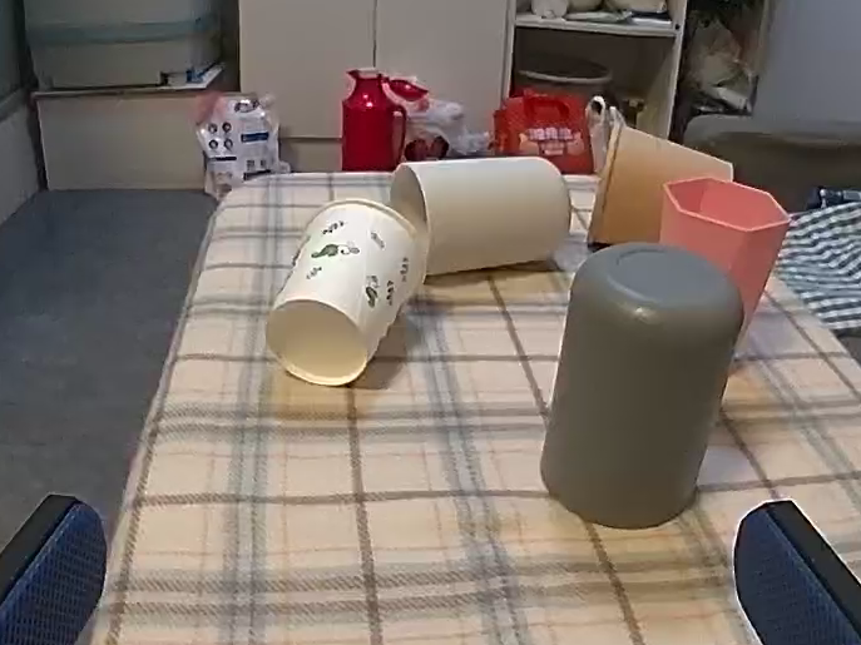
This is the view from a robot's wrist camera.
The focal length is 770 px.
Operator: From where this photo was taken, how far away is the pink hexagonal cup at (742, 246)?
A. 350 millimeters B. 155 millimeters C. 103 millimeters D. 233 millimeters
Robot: A.
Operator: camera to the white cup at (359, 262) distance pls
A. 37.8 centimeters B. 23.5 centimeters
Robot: A.
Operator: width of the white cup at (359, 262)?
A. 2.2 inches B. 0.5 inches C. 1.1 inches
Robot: A.
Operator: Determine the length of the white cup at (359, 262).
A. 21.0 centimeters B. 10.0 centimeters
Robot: B.
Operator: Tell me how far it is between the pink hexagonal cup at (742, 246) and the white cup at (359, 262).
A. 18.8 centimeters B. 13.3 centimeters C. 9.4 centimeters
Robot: A.
